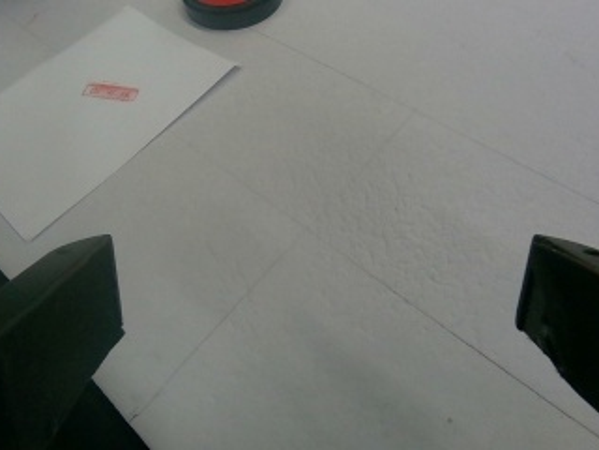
Please report the distance between the lens and the spot at pixel x=255, y=40.

0.256 m

is the camera less than 0.4 m away from the spot at pixel x=257, y=158
(yes/no)

yes

i need the depth for the spot at pixel x=506, y=66

0.234 m

What depth would a depth sensor at the camera report for the spot at pixel x=139, y=330?

0.171 m

Depth estimate for the spot at pixel x=233, y=353, please.

0.165 m

Can you tell if the spot at pixel x=212, y=319 is closer to the camera than the spot at pixel x=579, y=374? (yes/no)

no

